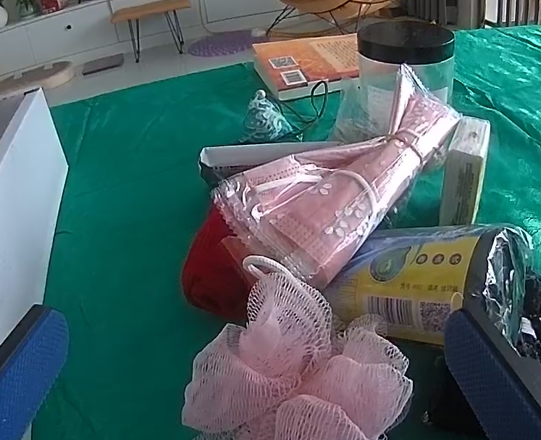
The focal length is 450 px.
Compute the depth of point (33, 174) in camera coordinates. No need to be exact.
about 33 centimeters
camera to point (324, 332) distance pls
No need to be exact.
about 17 centimeters
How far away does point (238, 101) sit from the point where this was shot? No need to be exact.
about 53 centimeters
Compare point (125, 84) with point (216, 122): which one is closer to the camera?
point (216, 122)
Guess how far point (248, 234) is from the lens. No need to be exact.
about 20 centimeters
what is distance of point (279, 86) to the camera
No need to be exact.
about 51 centimeters
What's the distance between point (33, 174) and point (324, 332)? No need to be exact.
about 28 centimeters
